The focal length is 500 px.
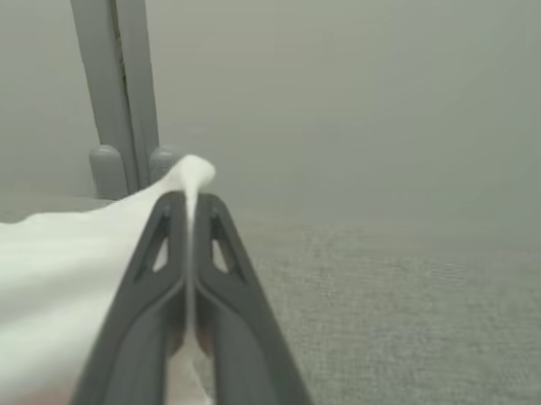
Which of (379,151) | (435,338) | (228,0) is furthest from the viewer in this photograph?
(379,151)

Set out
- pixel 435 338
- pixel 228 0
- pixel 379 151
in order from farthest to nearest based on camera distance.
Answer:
pixel 379 151 > pixel 228 0 > pixel 435 338

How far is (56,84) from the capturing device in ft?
1.686

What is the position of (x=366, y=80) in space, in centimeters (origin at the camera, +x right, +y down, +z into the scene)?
(9.1, -11.9, 50.7)

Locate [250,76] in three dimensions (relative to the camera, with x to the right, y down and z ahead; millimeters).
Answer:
(-20, -128, 506)

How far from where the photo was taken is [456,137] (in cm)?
53.9

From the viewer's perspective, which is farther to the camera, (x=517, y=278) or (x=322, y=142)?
(x=322, y=142)

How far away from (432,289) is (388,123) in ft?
1.030

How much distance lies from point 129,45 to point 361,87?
0.771ft

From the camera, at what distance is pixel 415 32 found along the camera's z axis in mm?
479

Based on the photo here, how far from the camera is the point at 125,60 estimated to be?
495mm

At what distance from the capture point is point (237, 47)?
48.8 centimetres

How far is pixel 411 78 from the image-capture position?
505 mm

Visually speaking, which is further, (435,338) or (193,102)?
(193,102)

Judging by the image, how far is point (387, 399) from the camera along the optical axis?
193 mm

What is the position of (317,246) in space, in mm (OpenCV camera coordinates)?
(23, 22, 269)

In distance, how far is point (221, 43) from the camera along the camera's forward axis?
48.5 cm

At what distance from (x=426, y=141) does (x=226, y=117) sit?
0.203 metres

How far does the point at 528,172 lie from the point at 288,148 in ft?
0.783

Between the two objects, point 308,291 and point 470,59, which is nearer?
point 308,291

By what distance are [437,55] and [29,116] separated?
43.1 cm

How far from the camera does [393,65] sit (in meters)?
0.497

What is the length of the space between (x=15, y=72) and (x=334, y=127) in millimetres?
350
